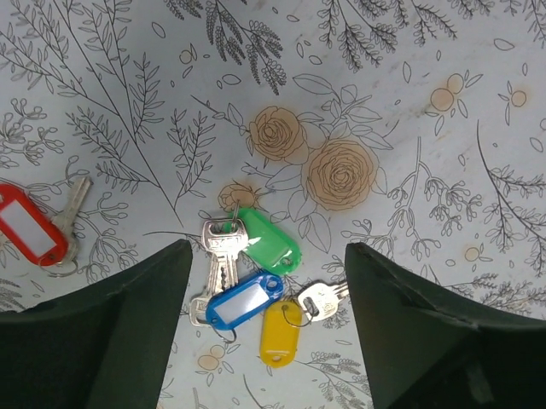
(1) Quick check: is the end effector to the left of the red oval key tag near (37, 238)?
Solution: No
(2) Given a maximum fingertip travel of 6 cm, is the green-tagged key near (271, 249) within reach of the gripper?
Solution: Yes
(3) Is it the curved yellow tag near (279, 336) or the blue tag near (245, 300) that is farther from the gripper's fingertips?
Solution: curved yellow tag
